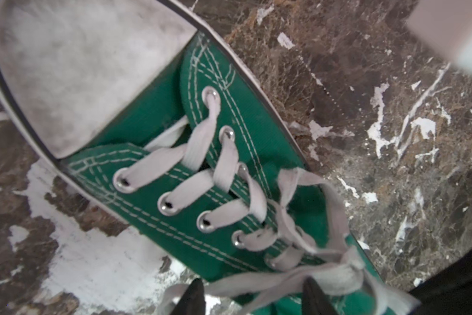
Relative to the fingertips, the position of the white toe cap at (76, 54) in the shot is higher.
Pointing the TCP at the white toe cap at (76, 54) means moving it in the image up.
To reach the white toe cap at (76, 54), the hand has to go left.
